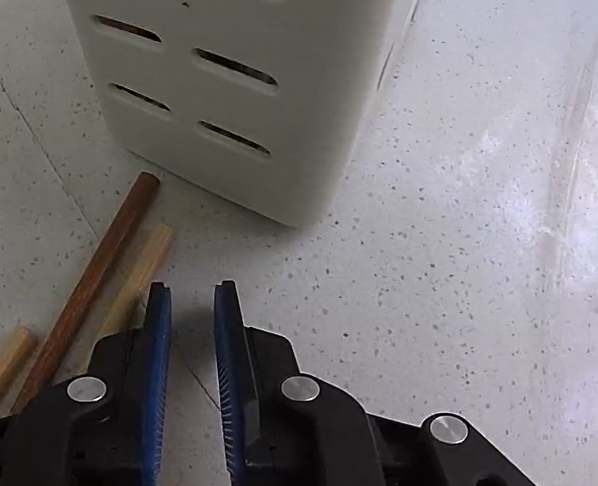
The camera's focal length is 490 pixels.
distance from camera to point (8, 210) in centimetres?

13.8

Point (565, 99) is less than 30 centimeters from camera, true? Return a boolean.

true

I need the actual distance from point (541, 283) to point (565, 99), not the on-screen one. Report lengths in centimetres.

9.2

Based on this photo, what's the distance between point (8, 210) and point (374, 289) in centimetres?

11.9

